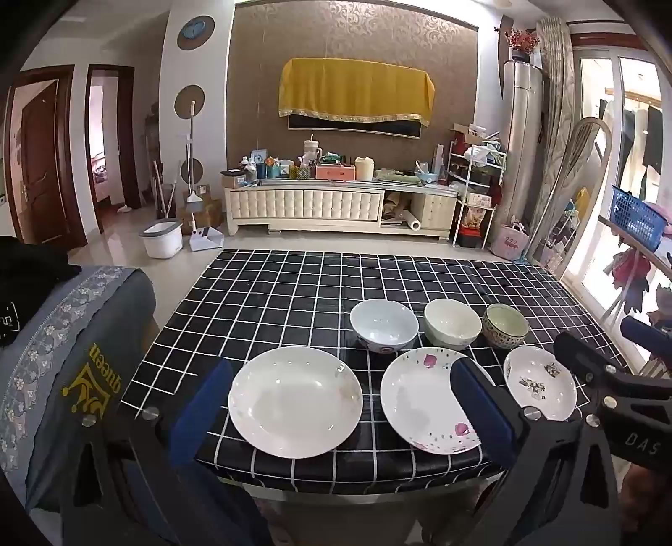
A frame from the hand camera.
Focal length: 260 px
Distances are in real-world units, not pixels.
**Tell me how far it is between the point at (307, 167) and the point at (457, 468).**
approx. 1.67m

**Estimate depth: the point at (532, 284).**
approx. 0.63m

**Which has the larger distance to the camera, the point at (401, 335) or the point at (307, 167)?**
the point at (307, 167)

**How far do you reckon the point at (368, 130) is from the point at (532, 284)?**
approx. 1.57m

